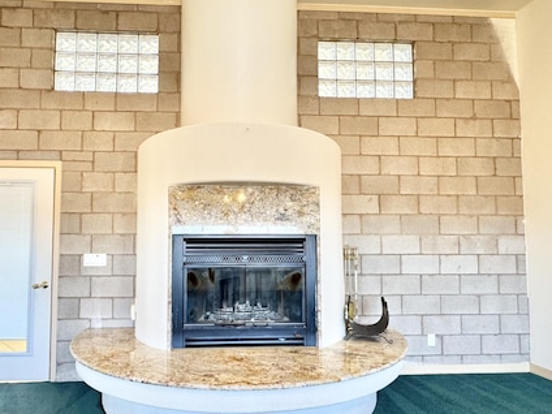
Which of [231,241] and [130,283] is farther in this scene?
[130,283]

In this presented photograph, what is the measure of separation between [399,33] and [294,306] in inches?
118

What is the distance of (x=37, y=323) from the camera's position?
323 cm

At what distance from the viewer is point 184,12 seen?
127 inches

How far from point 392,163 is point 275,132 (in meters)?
1.65

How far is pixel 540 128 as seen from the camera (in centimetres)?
402

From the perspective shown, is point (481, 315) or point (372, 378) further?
point (481, 315)

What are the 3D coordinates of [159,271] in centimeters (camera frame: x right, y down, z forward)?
(-86, 48, 274)

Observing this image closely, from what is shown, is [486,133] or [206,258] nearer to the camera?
[206,258]

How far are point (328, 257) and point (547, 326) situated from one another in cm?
241

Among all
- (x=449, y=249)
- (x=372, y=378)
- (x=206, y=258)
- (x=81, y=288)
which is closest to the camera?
(x=372, y=378)

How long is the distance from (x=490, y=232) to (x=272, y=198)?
2428 millimetres

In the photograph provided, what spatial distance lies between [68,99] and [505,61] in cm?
435

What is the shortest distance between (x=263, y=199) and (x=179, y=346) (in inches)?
49.3

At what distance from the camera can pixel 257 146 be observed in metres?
2.77

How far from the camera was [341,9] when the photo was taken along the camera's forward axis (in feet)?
13.5

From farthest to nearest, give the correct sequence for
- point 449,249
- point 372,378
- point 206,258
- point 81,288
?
point 449,249 > point 81,288 > point 206,258 > point 372,378

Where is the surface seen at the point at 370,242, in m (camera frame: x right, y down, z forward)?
(0.90, 0.37, 3.86)

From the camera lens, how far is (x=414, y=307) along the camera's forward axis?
3.82 m

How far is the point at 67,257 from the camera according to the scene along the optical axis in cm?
339

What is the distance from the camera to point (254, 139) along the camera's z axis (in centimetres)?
277

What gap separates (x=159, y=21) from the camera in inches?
151

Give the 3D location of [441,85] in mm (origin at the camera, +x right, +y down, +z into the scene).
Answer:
(1640, -1196, 4194)
